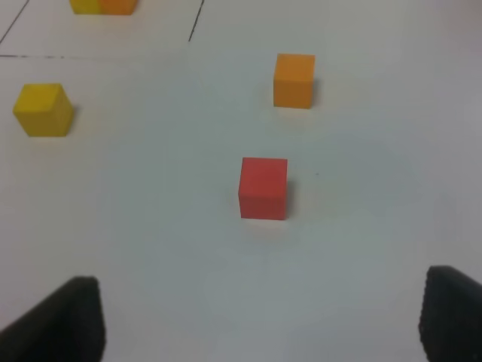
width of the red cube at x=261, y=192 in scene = 4.0 centimeters
